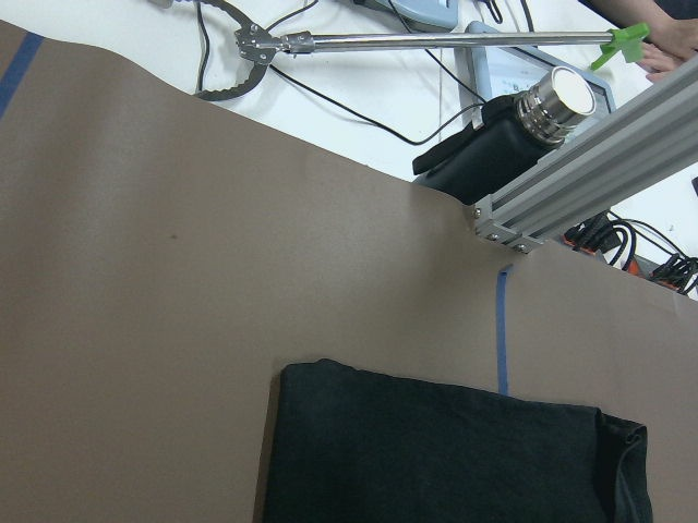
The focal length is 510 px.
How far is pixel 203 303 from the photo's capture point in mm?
324

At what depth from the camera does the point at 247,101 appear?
0.532 meters

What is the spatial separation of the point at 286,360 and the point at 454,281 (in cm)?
16.8

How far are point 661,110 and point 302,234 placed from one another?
0.819 ft

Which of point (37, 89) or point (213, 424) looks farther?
point (37, 89)

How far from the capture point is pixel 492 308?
0.440 m

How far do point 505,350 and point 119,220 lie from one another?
1.032ft

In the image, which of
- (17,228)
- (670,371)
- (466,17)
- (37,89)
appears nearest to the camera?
(17,228)

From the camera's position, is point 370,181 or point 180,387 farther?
point 370,181

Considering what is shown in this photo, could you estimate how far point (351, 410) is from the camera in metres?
0.339

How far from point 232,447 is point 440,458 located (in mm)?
146

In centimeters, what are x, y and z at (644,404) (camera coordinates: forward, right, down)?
(48.7, 28.4, 13.5)

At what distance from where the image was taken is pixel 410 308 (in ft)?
1.309

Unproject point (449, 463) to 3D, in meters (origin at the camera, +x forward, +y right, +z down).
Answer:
(0.357, 0.070, 0.140)

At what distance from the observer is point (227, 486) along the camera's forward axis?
29.2cm

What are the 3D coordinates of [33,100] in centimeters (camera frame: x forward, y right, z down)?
(32.0, -20.1, -10.4)

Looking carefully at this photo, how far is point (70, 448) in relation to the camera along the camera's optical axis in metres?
0.263

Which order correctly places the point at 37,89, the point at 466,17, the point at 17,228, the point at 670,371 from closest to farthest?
the point at 17,228
the point at 37,89
the point at 670,371
the point at 466,17

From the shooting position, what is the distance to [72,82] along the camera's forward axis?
1.103 ft

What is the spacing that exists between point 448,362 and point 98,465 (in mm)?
249

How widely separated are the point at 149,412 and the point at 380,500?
15.1cm

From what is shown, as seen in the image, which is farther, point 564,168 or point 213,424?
point 564,168

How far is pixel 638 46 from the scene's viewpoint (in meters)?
0.848
